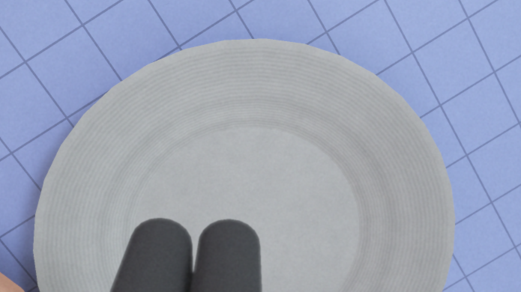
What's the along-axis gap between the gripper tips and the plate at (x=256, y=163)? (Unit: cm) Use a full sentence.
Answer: The forward distance from the fingertips along the gripper's pointing direction to the plate at (x=256, y=163) is 11.4 cm.
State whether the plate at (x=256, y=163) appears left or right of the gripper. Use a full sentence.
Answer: Relative to the gripper, the plate at (x=256, y=163) is on the right.
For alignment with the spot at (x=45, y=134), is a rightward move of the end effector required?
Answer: no
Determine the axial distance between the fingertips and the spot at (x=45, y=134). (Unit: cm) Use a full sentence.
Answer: Along where the gripper points, the separation between its tips and the spot at (x=45, y=134) is 11.0 cm.
